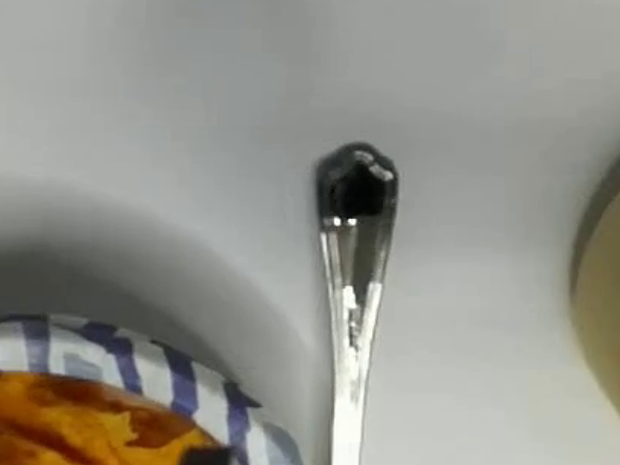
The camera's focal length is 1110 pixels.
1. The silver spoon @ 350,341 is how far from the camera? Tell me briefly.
Roughly 287 millimetres.
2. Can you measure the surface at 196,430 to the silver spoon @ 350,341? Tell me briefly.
It's about 46 millimetres.
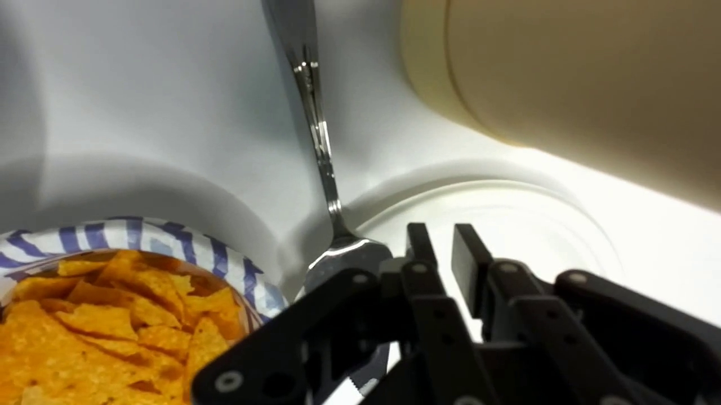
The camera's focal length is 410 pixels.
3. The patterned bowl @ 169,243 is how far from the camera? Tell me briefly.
Roughly 159 millimetres.
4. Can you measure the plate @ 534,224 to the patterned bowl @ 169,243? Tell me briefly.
It's about 188 millimetres.
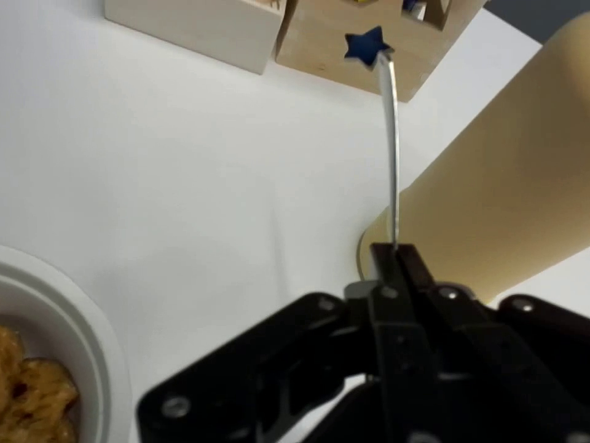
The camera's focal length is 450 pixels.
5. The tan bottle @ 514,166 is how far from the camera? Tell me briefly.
Roughly 207 millimetres.
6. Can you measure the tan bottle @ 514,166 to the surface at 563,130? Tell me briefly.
It's about 28 millimetres.
